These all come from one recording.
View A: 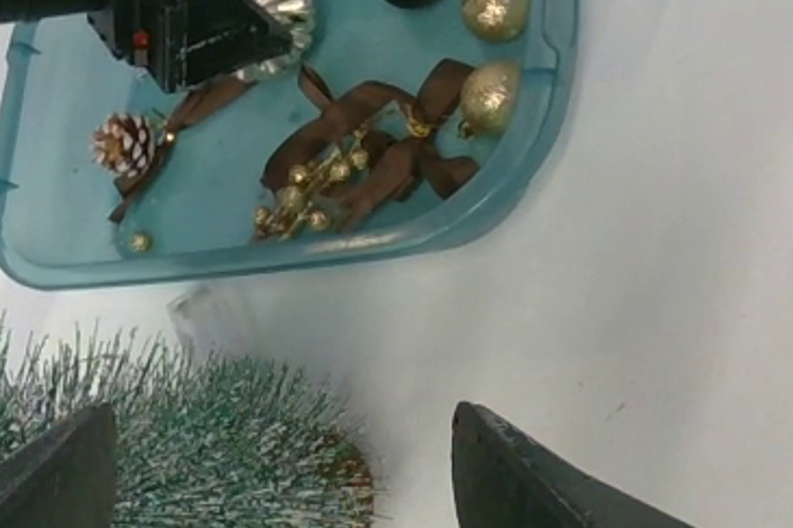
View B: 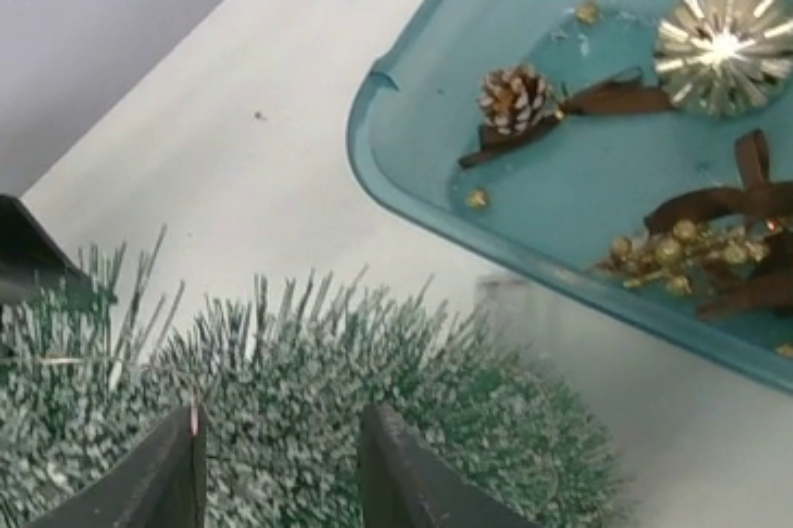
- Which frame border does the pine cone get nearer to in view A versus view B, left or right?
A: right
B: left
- B
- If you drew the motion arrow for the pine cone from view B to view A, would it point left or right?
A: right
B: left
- B
